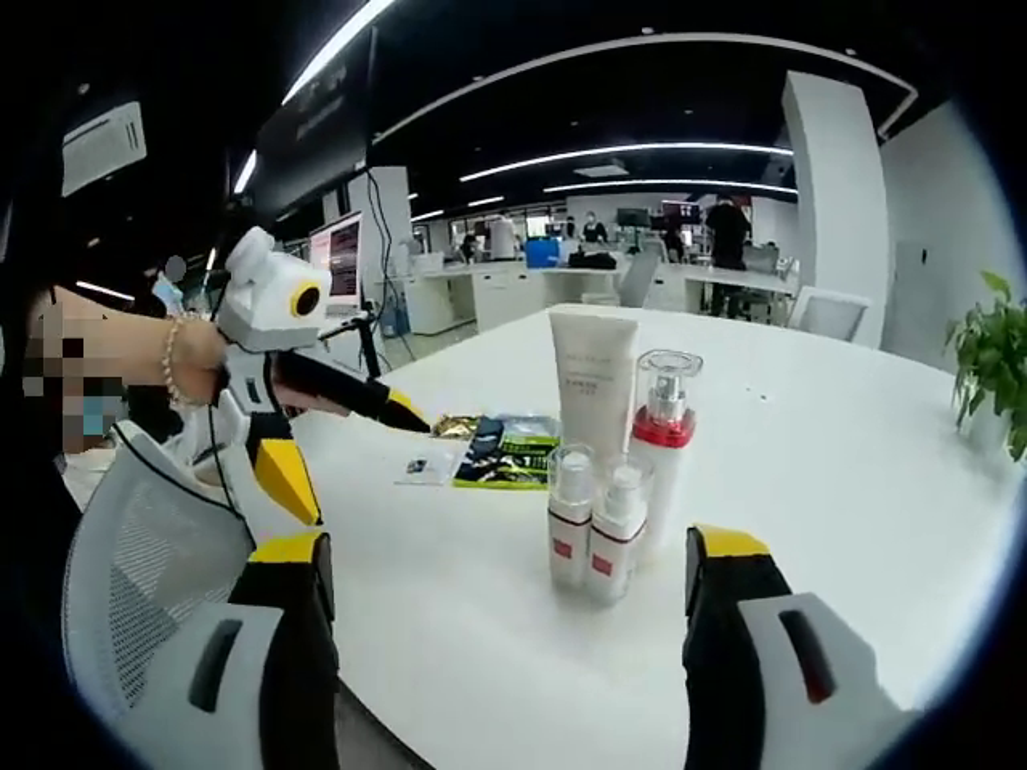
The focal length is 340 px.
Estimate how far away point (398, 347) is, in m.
3.58
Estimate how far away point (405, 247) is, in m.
3.84
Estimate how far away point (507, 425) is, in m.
0.46
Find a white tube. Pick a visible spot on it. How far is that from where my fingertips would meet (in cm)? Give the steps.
Where the fingertips would meet: pixel (537, 524), depth ~ 12.8 cm
White tube: pixel (594, 345), depth ~ 21.1 cm
Forward = object depth - fingertip depth = 21.1 - 12.8 = 8.3 cm
Right of the fingertips ~ 4.3 cm
Down from the fingertips ~ -8.1 cm
Distance = sqrt(forward**2 + right**2 + down**2) = sqrt(8.3**2 + 4.3**2 + (-8.1)**2) = 12.4 cm
